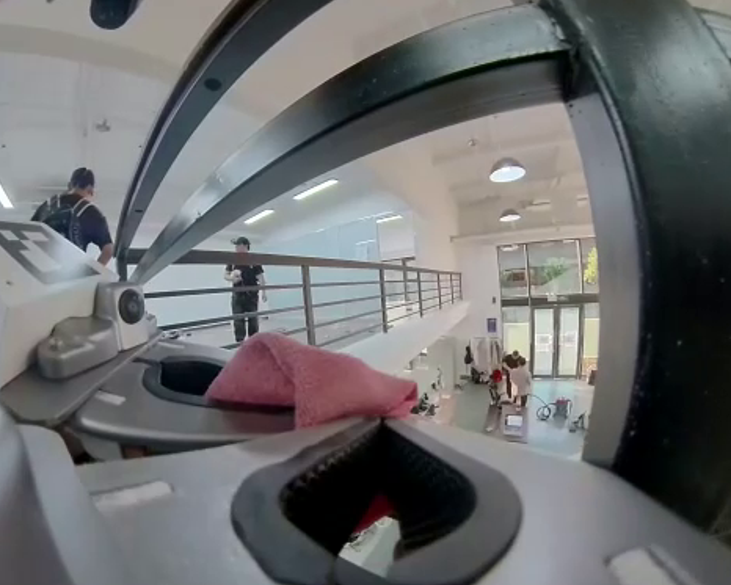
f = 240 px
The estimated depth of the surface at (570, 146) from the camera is 332 cm.
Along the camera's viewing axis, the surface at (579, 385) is 494 cm out.
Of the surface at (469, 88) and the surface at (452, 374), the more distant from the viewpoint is the surface at (452, 374).
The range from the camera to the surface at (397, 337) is 275 cm.
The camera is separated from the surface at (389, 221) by 517 cm.
